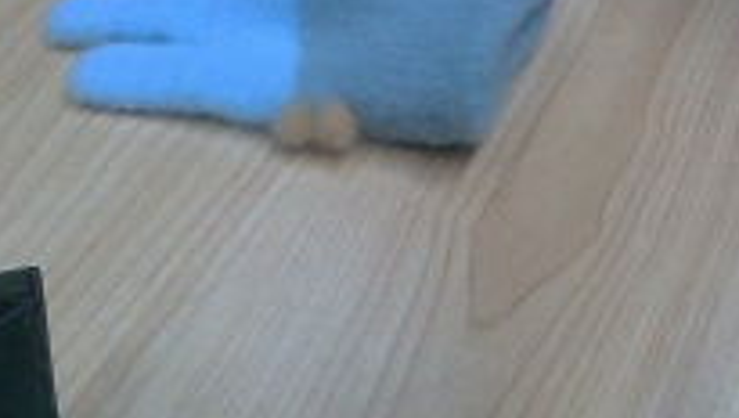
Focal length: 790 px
the point at x=571, y=210 or the point at x=12, y=73 nearer camera = the point at x=571, y=210
lens-to-point at x=19, y=99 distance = 19.8 cm
the point at x=145, y=336 z-depth = 14.6 cm
3D dist the point at x=571, y=210 to the point at x=145, y=336 = 8.8 cm
the point at x=484, y=290 depth (from camera) = 14.9 cm
the point at x=629, y=12 observed depth = 20.5 cm
